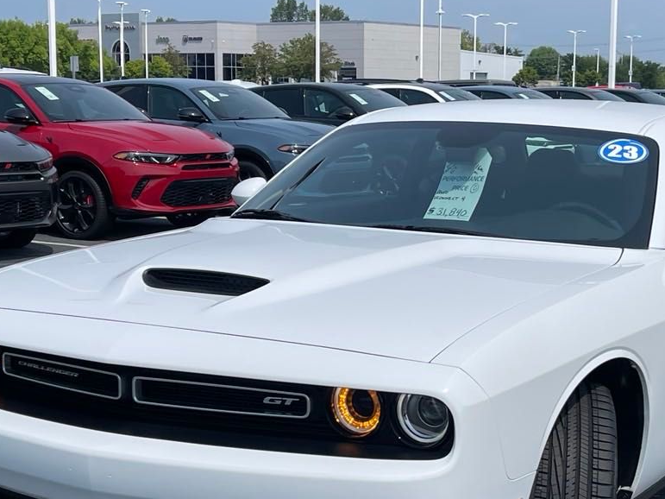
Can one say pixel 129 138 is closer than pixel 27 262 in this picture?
No

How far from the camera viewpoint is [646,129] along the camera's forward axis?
438cm

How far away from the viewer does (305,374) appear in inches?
110

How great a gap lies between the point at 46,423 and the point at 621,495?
1631 mm

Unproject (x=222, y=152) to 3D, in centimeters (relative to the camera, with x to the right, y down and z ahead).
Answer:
(-109, -96, 1240)

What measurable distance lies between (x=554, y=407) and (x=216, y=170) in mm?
9528

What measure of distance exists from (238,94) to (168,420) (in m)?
12.1

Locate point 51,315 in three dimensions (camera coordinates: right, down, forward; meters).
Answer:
(-0.72, 0.17, 3.22)

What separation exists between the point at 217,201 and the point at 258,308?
9.26 metres

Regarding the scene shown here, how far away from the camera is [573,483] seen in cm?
310

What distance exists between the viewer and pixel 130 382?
9.79 feet

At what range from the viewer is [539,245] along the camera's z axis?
12.9ft

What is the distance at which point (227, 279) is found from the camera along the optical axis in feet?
11.3

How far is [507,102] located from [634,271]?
1.53 meters

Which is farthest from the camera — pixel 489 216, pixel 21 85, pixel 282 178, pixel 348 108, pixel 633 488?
pixel 348 108

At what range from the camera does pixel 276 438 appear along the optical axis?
2.87 m

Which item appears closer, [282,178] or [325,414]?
[325,414]

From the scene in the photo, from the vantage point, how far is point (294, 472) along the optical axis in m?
2.74

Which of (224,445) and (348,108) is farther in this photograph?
(348,108)

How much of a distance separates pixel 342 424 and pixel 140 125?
10008 mm

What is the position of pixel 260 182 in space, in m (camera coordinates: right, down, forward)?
(-0.30, -0.27, 5.15)

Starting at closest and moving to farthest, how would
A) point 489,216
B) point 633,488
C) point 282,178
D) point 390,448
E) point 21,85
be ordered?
point 390,448 → point 633,488 → point 489,216 → point 282,178 → point 21,85

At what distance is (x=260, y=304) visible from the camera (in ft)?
10.4
